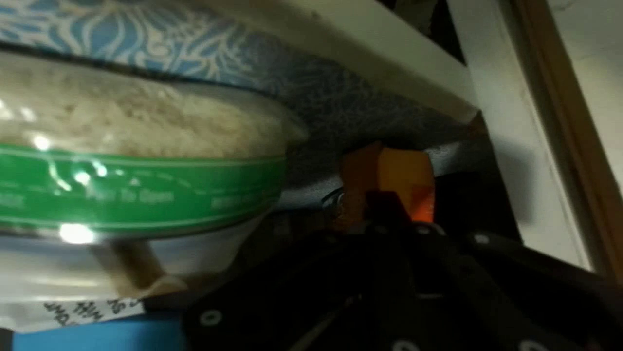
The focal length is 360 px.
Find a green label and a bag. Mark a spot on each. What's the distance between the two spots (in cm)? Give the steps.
Green label: pixel (141, 190), depth ≈ 8.4 cm
Bag: pixel (406, 170), depth ≈ 17.7 cm
Difference in the image plane ≈ 8.7 cm
Depth difference = 17.7 − 8.4 = 9.3 cm
Distance = √(difference in the image plane² + depth difference²) = √(8.7² + 9.3²) = 12.7 cm
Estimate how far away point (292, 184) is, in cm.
25.2
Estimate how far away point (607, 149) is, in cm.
12.8
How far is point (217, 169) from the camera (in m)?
0.095
